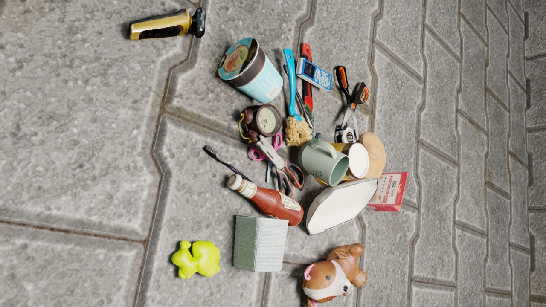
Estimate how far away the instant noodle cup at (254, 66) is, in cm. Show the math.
Opposite edges: (226, 51), (282, 87)
True span across the view ≈ 14.8 cm
Apparent span = √((282 − 226)² + (87 − 51)²) = 67 px
Focal length ≈ 390 px
Depth = focal length × true span ÷ apparent span = 390 × 14.8 ÷ 67 = 86.1 cm
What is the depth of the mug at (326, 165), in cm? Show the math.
Opposite edges: (302, 146), (343, 176)
True span across the view ≈ 12.4 cm
Apparent span = √((343 − 302)² + (176 − 146)²) = 51 px
Depth = focal length × true span ÷ apparent span = 390 × 12.4 ÷ 51 = 94.8 cm
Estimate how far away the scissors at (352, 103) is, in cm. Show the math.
Opposite edges: (344, 66), (343, 142)
True span across the view ≈ 22.3 cm
Apparent span = √((344 − 343)² + (142 − 66)²) = 76 px
Depth = focal length × true span ÷ apparent span = 390 × 22.3 ÷ 76 = 114.4 cm
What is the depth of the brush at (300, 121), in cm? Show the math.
Opposite edges: (290, 49), (293, 146)
True span across the view ≈ 24.3 cm
Apparent span = √((293 − 290)² + (146 − 49)²) = 97 px
Depth = focal length × true span ÷ apparent span = 390 × 24.3 ÷ 97 = 97.7 cm
